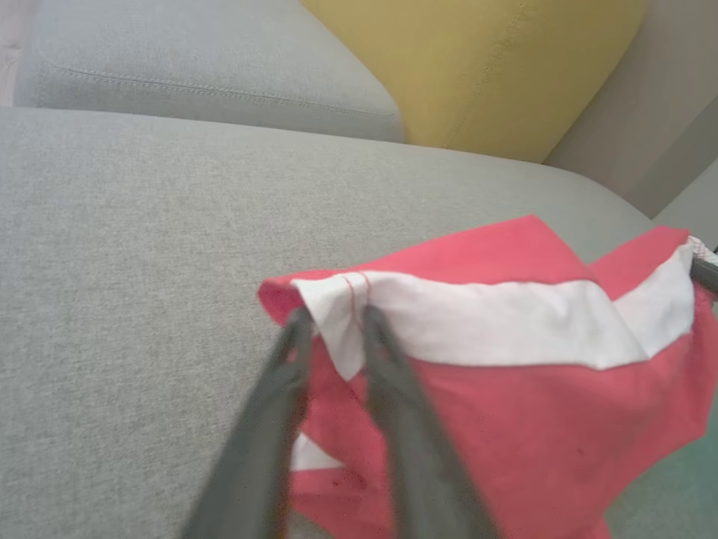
Question: What's farther from the viewpoint: the spot at x=674, y=341 or the yellow backrest at x=476, y=68?
Answer: The farther one is the yellow backrest at x=476, y=68.

Question: How far away does the spot at x=143, y=344 sit from the point where this was shot?
Answer: The camera is 6.0 inches from the spot at x=143, y=344.

Question: Depth estimate for the spot at x=189, y=219, please.
Answer: 8.5 inches from the camera.

Question: Figure out the depth difference between the spot at x=190, y=117 and the closer spot at x=48, y=385
Answer: Around 13.2 inches, I think.

Question: Between the spot at x=674, y=341 and the yellow backrest at x=476, y=68, how far is it?
Answer: Estimated: 21.8 inches.

Question: which one is more distant the spot at x=550, y=180 or the spot at x=179, y=417
Answer: The spot at x=550, y=180 is the more distant one.

Question: Any idea how far the spot at x=190, y=117 is from the spot at x=189, y=219?
Answer: My estimate is 12.6 inches.

